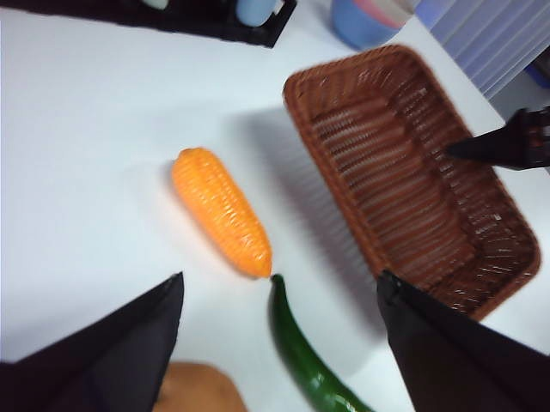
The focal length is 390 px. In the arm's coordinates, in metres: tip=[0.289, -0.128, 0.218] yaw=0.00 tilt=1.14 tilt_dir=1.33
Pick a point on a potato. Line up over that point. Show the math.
Potato: at (198, 390)
Going straight down, the gripper lands at: (175, 393)
Error right in the image: about 0.013 m
Error up in the image: about 0.003 m
Image right, in the arm's axes = (cos(yaw), sin(yaw)) = (cos(0.00), sin(0.00)) = (1.000, 0.000)
Image up, in the arm's axes = (-sin(yaw), cos(yaw)) = (0.000, 1.000)
Move = error right * image right + error up * image up = 0.013 * (1.000, 0.000) + 0.003 * (0.000, 1.000) = (0.013, 0.003) m
Target = tip + move = (0.289, -0.128) + (0.013, 0.003) = (0.302, -0.125) m
Length of the move = sqrt(0.013^2 + 0.003^2) = 0.013 m
Lined up already (within 0.02 m)? 0.013 < 0.02, so yes
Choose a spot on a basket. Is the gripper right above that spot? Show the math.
Basket: at (412, 188)
Going straight down, the gripper lands at: (175, 393)
Error right in the image: about 0.239 m
Error up in the image: about 0.258 m
Image right, in the arm's axes = (cos(yaw), sin(yaw)) = (cos(0.00), sin(0.00)) = (1.000, 0.000)
Image up, in the arm's axes = (-sin(yaw), cos(yaw)) = (0.000, 1.000)
Move = error right * image right + error up * image up = 0.239 * (1.000, 0.000) + 0.258 * (0.000, 1.000) = (0.239, 0.258) m
Target = tip + move = (0.289, -0.128) + (0.239, 0.258) = (0.528, 0.130) m
Length of the move = sqrt(0.239^2 + 0.258^2) = 0.352 m
Lined up (within 0.02 m)? 0.352 >= 0.02, so no
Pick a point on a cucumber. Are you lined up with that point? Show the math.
Cucumber: at (305, 352)
Going straight down, the gripper lands at: (175, 393)
Error right in the image: about 0.106 m
Error up in the image: about 0.053 m
Image right, in the arm's axes = (cos(yaw), sin(yaw)) = (cos(0.00), sin(0.00)) = (1.000, 0.000)
Image up, in the arm's axes = (-sin(yaw), cos(yaw)) = (0.000, 1.000)
Move = error right * image right + error up * image up = 0.106 * (1.000, 0.000) + 0.053 * (0.000, 1.000) = (0.106, 0.053) m
Target = tip + move = (0.289, -0.128) + (0.106, 0.053) = (0.395, -0.075) m
Length of the move = sqrt(0.106^2 + 0.053^2) = 0.119 m
Lined up (within 0.02 m)? 0.119 >= 0.02, so no
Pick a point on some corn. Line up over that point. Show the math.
Corn: at (223, 209)
Going straight down, the gripper lands at: (175, 393)
Error right in the image: about 0.016 m
Error up in the image: about 0.152 m
Image right, in the arm's axes = (cos(yaw), sin(yaw)) = (cos(0.00), sin(0.00)) = (1.000, 0.000)
Image up, in the arm's axes = (-sin(yaw), cos(yaw)) = (0.000, 1.000)
Move = error right * image right + error up * image up = 0.016 * (1.000, 0.000) + 0.152 * (0.000, 1.000) = (0.016, 0.152) m
Target = tip + move = (0.289, -0.128) + (0.016, 0.152) = (0.305, 0.024) m
Length of the move = sqrt(0.016^2 + 0.152^2) = 0.153 m
Lined up already (within 0.02 m)? 0.153 >= 0.02, so no
